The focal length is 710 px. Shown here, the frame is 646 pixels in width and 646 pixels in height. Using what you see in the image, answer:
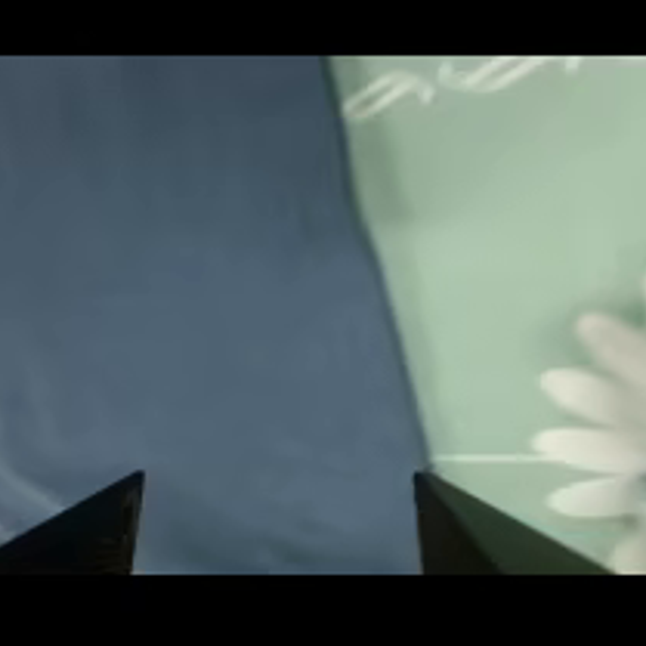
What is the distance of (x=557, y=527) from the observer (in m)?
0.245

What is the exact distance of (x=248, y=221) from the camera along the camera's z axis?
0.774 feet

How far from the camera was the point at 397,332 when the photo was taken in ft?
0.767

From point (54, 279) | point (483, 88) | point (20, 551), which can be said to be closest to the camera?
point (20, 551)

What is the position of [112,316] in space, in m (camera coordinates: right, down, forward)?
(-0.082, -0.003, 0.273)

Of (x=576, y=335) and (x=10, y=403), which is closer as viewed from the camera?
(x=576, y=335)

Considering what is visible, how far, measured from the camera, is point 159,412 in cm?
28.7

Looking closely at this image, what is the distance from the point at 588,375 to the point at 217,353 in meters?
0.127

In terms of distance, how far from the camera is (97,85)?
232 millimetres

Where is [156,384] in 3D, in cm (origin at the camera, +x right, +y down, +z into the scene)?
(-6.7, 2.5, 28.1)

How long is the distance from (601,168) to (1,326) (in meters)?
0.241

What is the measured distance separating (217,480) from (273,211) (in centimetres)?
12.2

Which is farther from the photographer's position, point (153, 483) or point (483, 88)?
point (153, 483)

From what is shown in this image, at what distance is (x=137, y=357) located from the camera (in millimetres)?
278

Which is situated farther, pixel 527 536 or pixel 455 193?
pixel 455 193

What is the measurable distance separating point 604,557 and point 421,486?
0.308 ft

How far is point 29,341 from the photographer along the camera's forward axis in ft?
0.977

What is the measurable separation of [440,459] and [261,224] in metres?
0.102

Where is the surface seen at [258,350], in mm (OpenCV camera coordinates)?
(-24, 10, 256)

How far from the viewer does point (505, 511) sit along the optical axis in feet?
0.819

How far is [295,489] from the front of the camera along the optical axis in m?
0.280

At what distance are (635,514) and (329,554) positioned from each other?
0.117 metres

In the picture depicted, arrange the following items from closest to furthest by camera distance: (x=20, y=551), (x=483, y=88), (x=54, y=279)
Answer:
(x=20, y=551) → (x=483, y=88) → (x=54, y=279)
